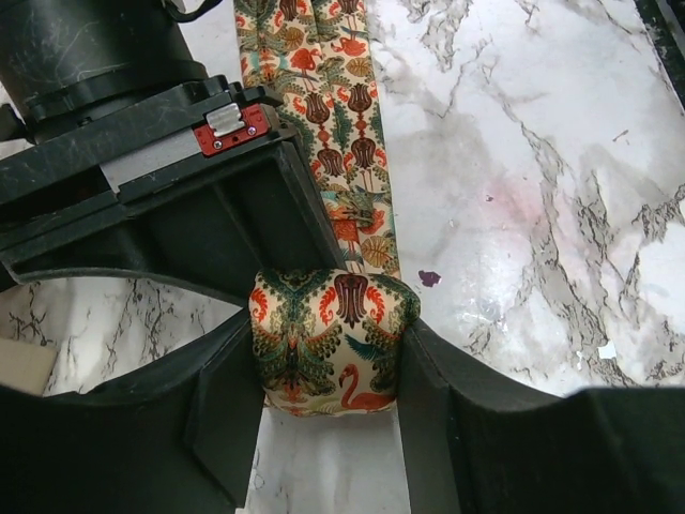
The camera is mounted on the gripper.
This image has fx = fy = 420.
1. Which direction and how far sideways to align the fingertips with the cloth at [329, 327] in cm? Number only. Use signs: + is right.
+0.2
